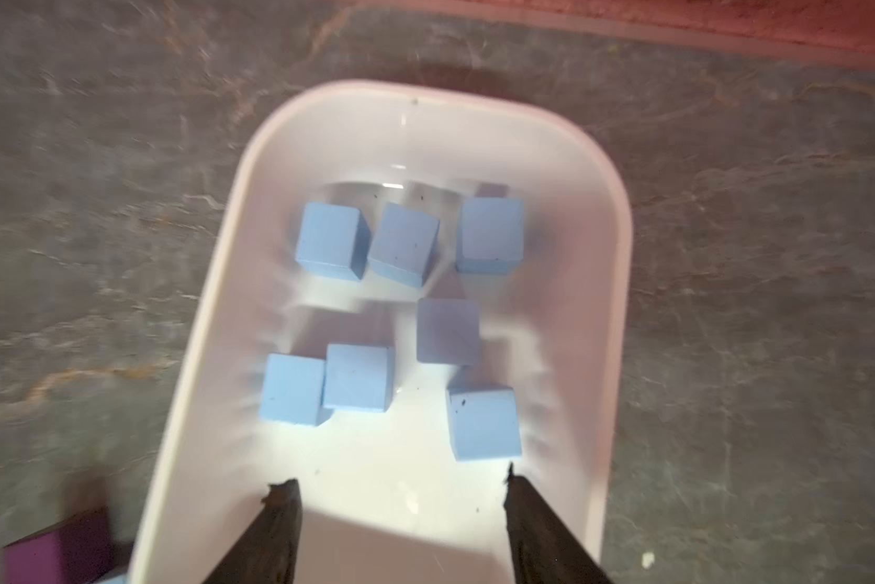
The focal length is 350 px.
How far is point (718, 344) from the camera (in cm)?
19.3
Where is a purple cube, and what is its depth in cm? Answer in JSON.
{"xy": [59, 558], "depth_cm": 16.8}
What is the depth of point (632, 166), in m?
0.210
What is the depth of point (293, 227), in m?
0.189
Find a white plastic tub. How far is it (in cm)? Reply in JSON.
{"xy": [404, 553], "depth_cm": 18.4}
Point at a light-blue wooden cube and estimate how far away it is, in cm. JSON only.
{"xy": [401, 250], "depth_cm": 17.6}
